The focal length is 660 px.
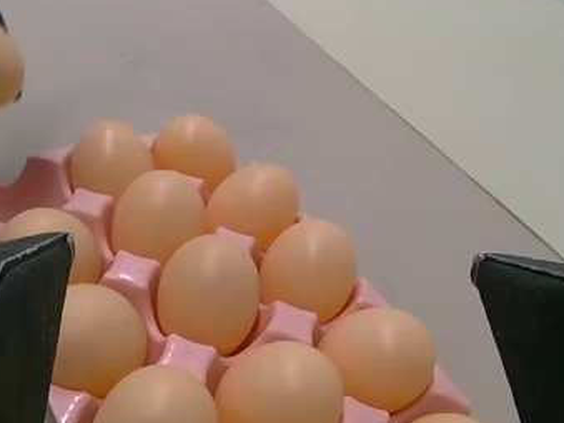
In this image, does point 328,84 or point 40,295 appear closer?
point 40,295

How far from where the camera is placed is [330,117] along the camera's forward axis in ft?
1.461

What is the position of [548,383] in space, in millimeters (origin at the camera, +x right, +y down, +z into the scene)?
(33, 22, 84)

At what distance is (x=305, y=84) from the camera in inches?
18.73

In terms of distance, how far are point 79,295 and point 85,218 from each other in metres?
0.059

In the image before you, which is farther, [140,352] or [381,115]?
[381,115]

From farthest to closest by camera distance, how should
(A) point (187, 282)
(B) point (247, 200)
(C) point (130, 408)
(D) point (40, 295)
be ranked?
(B) point (247, 200), (A) point (187, 282), (C) point (130, 408), (D) point (40, 295)

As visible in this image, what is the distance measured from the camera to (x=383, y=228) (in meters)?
0.359

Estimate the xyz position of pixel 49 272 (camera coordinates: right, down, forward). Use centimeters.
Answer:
(-3.2, 0.8, 8.7)

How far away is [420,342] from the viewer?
9.46 inches

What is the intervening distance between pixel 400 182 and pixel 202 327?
0.201 metres

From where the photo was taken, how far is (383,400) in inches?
9.17

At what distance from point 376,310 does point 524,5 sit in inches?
23.88

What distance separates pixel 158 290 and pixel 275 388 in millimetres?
64

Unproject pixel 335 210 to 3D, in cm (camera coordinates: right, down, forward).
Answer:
(2.9, 0.0, 36.3)

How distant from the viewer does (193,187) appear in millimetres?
283

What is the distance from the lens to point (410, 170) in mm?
413

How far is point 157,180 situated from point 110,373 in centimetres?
9.2

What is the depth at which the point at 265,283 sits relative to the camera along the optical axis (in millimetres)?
266

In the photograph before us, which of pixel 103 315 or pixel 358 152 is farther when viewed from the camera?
pixel 358 152

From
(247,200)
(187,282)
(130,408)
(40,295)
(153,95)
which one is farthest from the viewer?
(153,95)

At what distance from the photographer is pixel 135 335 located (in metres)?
0.222
